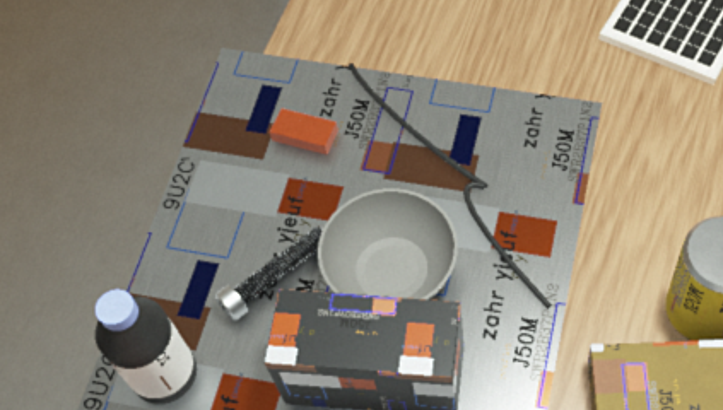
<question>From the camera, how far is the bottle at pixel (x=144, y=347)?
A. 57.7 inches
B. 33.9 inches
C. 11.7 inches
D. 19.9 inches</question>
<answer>B. 33.9 inches</answer>
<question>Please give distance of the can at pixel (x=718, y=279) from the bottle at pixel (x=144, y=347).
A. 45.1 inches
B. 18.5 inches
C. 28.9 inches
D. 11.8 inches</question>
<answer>B. 18.5 inches</answer>
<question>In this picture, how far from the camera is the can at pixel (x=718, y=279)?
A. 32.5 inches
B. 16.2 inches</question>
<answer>A. 32.5 inches</answer>
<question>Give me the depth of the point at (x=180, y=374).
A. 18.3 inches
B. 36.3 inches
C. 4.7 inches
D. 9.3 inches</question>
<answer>B. 36.3 inches</answer>
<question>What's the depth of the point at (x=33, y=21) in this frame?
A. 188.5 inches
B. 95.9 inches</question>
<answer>B. 95.9 inches</answer>
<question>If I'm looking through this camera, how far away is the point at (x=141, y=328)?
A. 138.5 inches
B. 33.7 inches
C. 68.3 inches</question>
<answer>B. 33.7 inches</answer>
